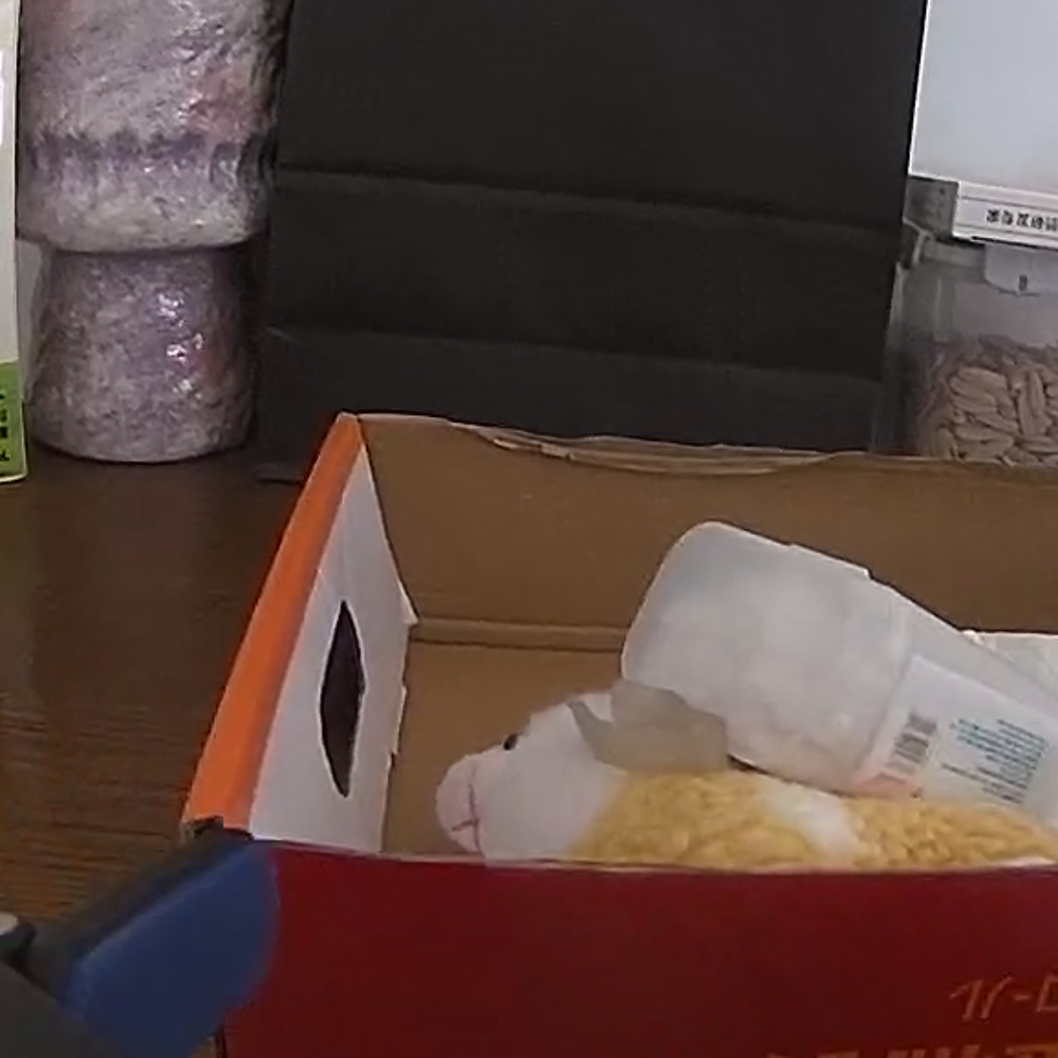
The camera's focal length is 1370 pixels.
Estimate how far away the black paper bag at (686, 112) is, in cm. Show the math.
True size: about 24.9 cm
Endpoints: (288, 69), (909, 137)
Size in the image = sqrt((909 - 288)^2 + (137 - 69)^2) = 625 px
Depth = focal length * true size / size in the image = 1370 * 24.9 / 625 = 54.6 cm
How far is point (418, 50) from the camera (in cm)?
51.0
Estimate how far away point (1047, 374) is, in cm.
56.9
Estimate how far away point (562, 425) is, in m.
0.56
